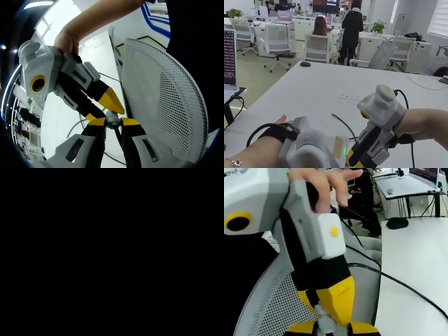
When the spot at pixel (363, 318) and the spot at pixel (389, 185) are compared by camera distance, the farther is the spot at pixel (389, 185).
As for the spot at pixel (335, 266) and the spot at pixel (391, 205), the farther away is the spot at pixel (391, 205).
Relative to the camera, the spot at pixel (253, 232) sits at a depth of 10.6cm.
